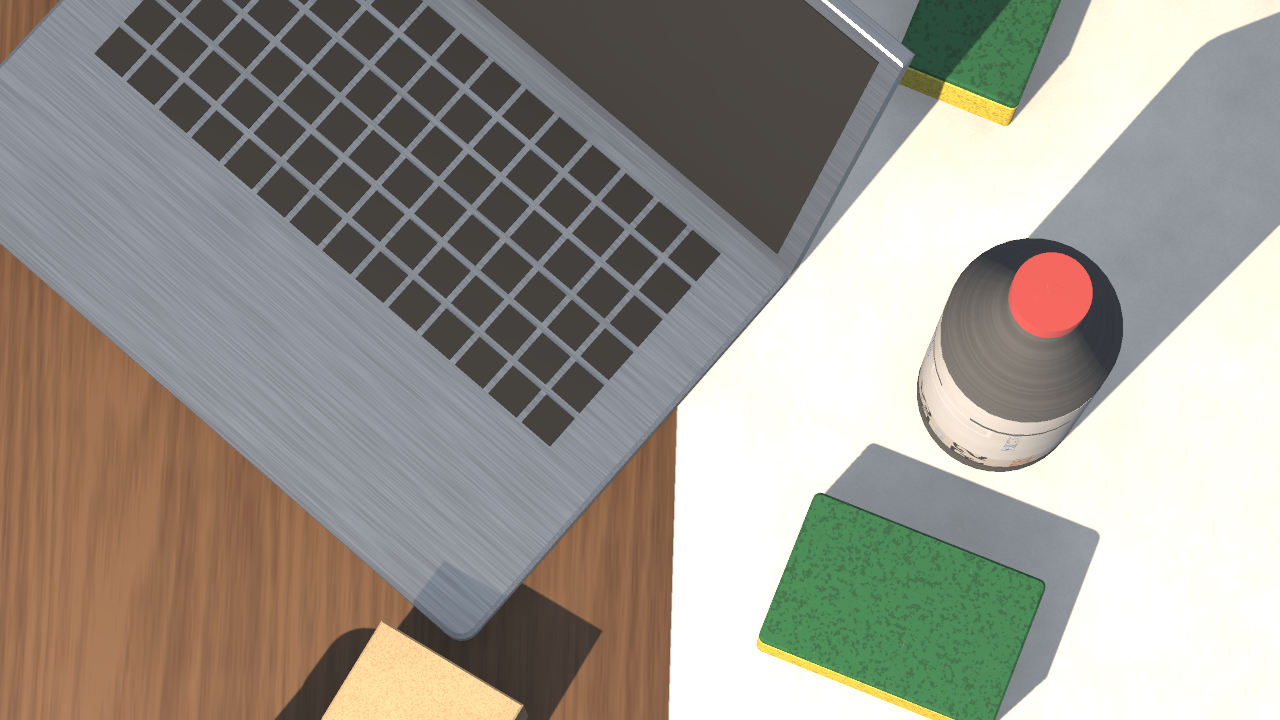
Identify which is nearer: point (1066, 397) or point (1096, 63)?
point (1066, 397)

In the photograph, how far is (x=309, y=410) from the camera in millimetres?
1529

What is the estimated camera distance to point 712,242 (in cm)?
154.2

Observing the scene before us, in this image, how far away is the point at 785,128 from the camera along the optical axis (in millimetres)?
1453

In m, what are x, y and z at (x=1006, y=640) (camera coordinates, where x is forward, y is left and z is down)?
(1.483, -0.151, 0.116)

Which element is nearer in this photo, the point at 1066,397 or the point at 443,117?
the point at 1066,397

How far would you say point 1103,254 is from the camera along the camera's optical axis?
1.553 metres

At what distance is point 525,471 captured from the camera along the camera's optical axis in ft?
5.000

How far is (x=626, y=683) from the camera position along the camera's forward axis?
1.519m

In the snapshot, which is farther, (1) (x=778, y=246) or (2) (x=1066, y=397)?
(1) (x=778, y=246)

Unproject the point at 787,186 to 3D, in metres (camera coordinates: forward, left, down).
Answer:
(1.485, -0.061, -0.072)

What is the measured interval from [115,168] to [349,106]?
10.4cm

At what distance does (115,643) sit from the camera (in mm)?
1523

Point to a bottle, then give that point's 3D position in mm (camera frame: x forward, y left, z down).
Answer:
(1018, 354), at (1362, -144, -2)

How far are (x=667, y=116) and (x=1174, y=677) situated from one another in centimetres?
32.0

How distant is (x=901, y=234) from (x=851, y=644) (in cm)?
18.8

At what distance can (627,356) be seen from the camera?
153.2 centimetres

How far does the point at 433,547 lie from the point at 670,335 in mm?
136
